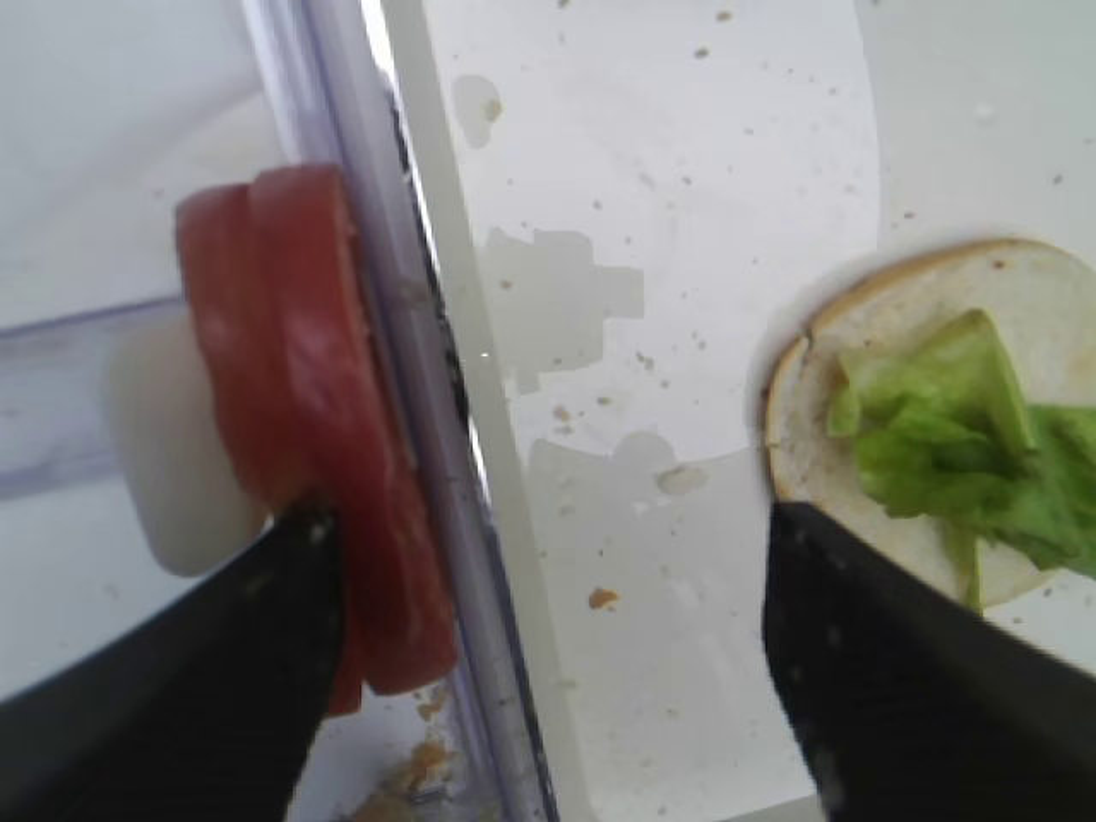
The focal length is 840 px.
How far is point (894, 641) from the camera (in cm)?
8.2
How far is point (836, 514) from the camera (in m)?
0.19
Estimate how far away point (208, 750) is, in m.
0.08
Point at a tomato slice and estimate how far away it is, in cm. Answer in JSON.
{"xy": [398, 591], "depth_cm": 13.2}
